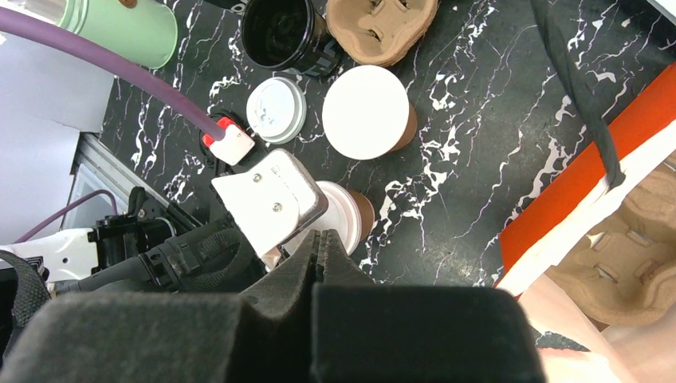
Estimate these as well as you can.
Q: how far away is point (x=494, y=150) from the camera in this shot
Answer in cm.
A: 37
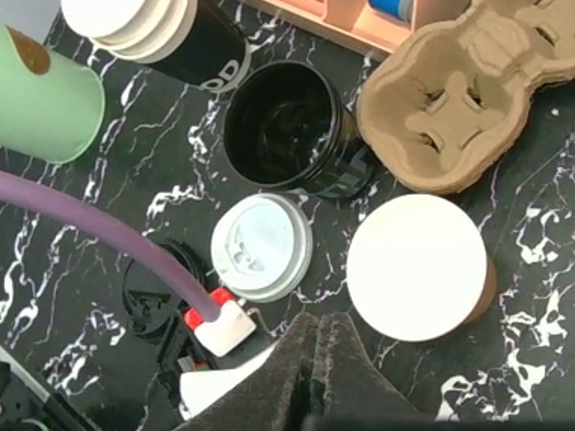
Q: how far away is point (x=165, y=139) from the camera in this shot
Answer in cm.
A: 63
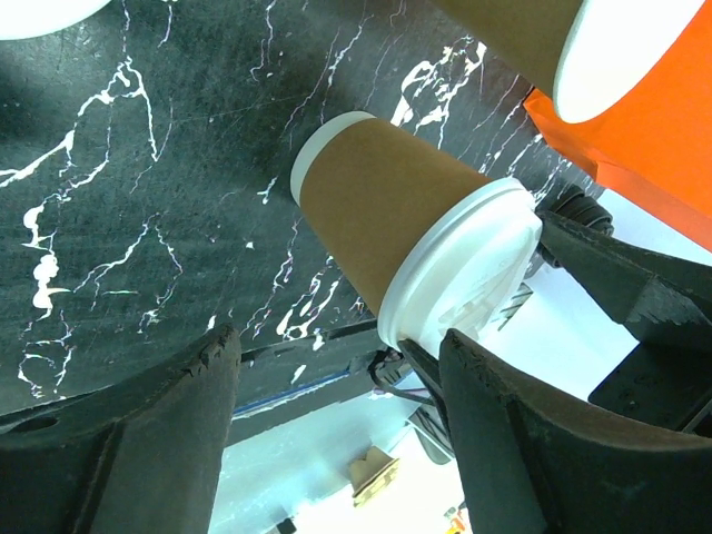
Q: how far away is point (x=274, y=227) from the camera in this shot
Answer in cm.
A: 26
